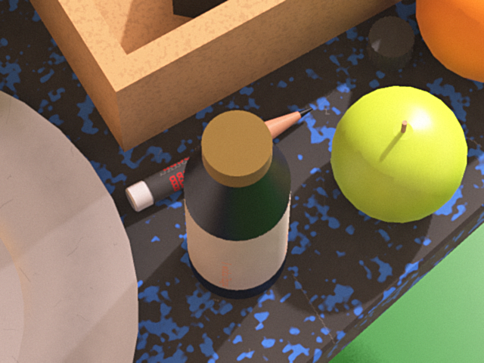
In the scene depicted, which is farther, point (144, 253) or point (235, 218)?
point (144, 253)

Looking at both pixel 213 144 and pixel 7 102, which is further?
pixel 7 102

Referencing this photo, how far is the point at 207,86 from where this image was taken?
1.030 m

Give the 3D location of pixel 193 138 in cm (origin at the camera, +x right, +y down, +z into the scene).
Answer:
(-2.4, -2.2, 104.7)

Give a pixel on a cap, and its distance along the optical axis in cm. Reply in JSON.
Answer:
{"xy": [390, 43], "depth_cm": 104.6}

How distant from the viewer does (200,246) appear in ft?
3.168

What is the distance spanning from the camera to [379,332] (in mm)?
1791

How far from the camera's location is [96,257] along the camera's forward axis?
1011 mm

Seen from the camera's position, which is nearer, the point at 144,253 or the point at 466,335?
the point at 144,253

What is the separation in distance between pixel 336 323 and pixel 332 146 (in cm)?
8.5

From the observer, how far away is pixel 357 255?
1025mm

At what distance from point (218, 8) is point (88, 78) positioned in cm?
8.0

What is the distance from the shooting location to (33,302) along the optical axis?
1010mm

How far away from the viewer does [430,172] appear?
0.984m

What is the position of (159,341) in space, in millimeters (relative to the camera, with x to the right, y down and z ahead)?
(-39, 76, 1009)

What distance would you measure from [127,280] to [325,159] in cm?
11.8

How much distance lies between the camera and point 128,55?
98.0 cm

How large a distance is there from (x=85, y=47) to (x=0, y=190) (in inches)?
3.50
